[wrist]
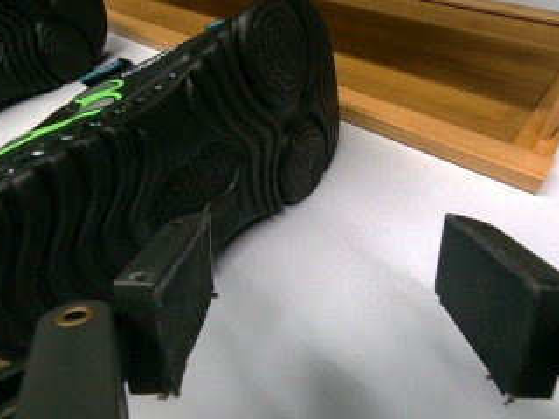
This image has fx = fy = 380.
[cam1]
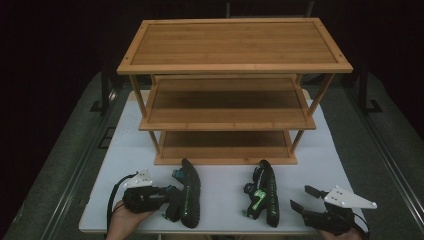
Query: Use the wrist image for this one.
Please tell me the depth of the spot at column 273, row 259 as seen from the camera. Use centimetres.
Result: 16.7 cm.
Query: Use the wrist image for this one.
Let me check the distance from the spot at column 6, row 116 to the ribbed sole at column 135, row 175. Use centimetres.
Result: 21.7 cm.
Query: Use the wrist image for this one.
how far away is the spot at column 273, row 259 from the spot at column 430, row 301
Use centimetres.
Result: 6.7 cm.
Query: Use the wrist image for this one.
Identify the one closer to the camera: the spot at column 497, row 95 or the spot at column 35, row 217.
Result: The spot at column 35, row 217.
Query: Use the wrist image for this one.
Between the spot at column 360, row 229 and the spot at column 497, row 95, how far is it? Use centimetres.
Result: 14.2 cm.
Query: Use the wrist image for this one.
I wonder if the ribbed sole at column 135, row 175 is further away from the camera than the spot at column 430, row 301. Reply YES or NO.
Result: NO.
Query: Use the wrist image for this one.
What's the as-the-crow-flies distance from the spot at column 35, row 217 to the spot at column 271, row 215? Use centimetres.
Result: 10.4 cm.
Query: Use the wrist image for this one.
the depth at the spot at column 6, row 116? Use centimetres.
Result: 26.8 cm.
